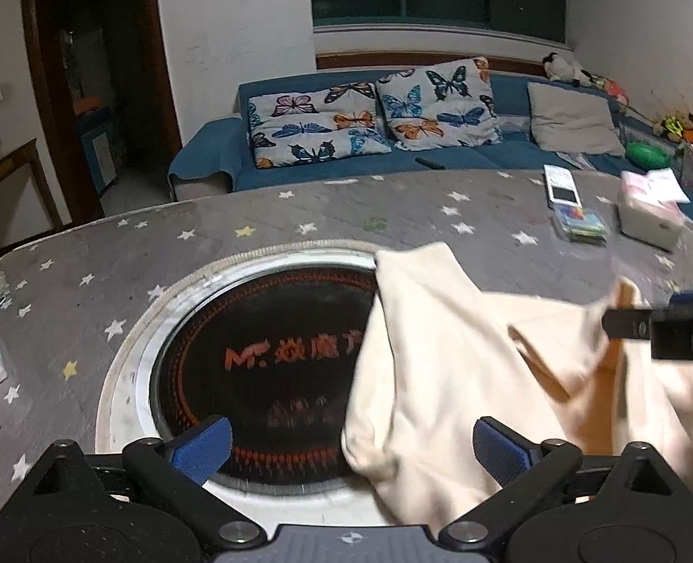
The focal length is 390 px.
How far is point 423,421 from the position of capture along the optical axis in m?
0.208

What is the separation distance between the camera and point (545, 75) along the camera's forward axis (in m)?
2.070

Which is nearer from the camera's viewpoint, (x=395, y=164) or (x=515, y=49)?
(x=395, y=164)

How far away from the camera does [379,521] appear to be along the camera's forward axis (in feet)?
0.580

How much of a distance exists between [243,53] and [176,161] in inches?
35.61

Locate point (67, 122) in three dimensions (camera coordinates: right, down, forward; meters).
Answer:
(-1.711, -1.039, 1.814)

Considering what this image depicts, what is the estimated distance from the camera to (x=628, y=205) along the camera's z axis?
0.392 metres

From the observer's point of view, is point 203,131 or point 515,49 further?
point 515,49

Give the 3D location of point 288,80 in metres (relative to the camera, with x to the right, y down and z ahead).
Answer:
(-0.287, -1.011, 1.764)

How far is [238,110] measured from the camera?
1893mm

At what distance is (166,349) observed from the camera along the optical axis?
0.983 ft

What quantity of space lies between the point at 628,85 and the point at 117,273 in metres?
2.980

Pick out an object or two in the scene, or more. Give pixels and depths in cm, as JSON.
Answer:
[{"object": "cream garment", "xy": [456, 376], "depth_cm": 24.5}, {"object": "round black hotplate", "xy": [267, 365], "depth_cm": 28.0}]

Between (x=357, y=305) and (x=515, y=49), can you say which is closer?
(x=357, y=305)

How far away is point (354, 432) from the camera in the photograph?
8.47 inches

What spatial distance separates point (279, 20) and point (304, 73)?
336 millimetres

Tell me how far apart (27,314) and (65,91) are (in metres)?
2.292

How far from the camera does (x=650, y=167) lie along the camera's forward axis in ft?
5.143
